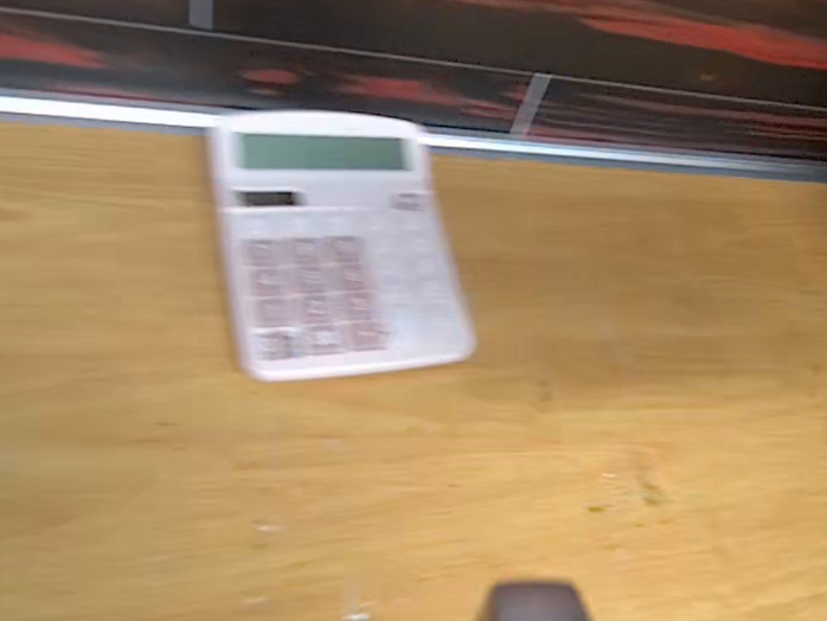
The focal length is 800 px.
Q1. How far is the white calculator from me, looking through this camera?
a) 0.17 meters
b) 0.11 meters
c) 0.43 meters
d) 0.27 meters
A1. c) 0.43 meters

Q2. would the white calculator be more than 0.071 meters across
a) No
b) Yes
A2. b) Yes

